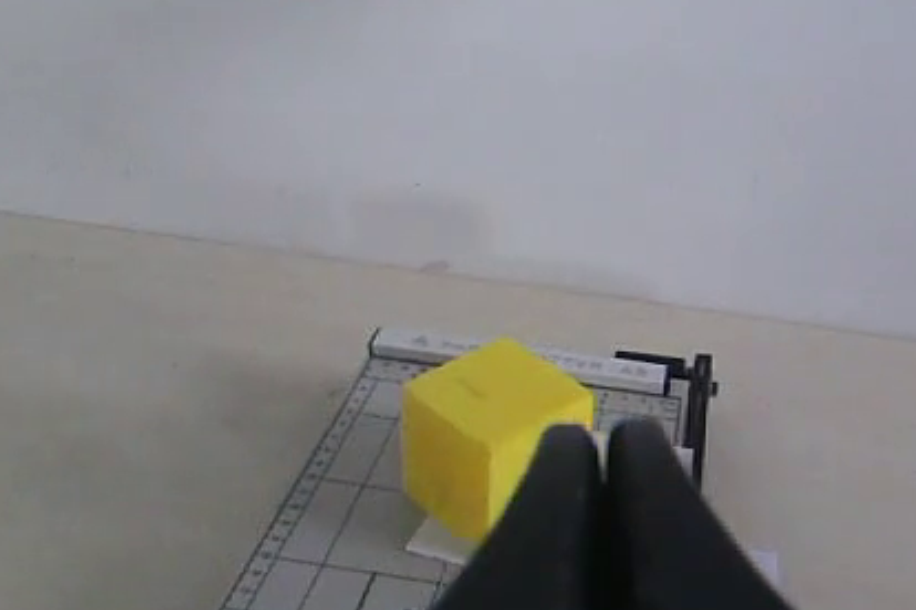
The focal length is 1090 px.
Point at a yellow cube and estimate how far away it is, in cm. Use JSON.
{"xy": [481, 409], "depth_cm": 46.0}
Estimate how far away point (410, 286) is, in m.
0.734
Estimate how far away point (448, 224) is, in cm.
73.8
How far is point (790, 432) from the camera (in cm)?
61.8
